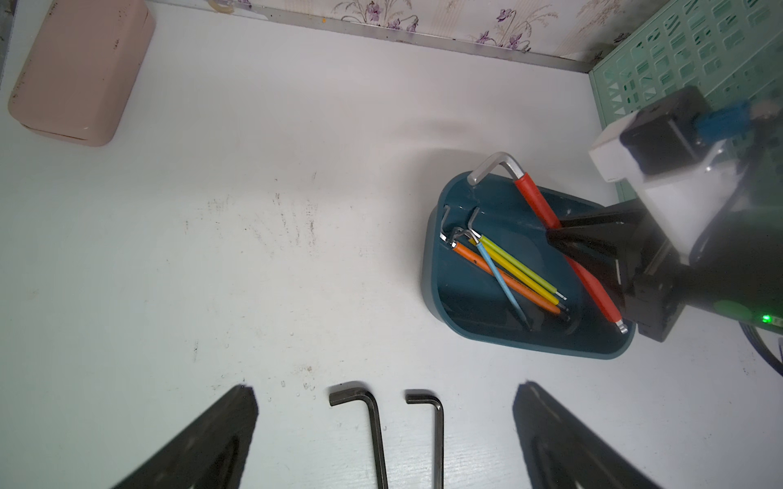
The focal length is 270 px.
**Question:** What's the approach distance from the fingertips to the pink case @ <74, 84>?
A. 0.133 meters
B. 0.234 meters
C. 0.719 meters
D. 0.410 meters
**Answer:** B.

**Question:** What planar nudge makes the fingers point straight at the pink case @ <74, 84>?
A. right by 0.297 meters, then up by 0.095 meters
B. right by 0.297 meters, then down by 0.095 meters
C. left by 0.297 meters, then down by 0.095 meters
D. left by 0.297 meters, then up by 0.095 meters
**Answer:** D.

